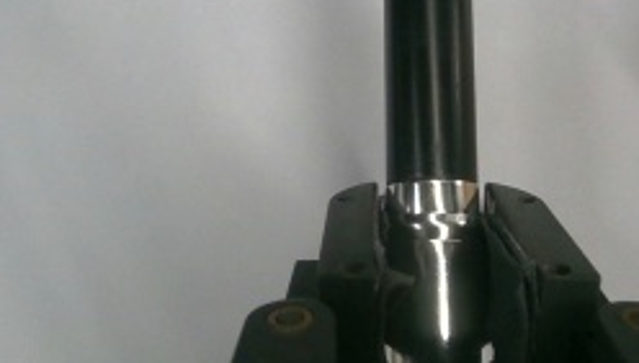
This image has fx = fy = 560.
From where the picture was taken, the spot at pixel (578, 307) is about 2.8 in away.
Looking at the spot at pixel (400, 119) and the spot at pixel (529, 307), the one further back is the spot at pixel (400, 119).
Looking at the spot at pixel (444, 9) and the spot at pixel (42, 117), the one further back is the spot at pixel (42, 117).
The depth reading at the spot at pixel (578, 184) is 6.1 in.
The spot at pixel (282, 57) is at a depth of 6.9 in.
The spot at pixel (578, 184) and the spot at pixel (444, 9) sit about 3.4 in from each other.
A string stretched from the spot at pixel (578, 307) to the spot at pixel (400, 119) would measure 1.6 in.
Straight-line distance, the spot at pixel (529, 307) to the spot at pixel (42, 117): 6.4 in.
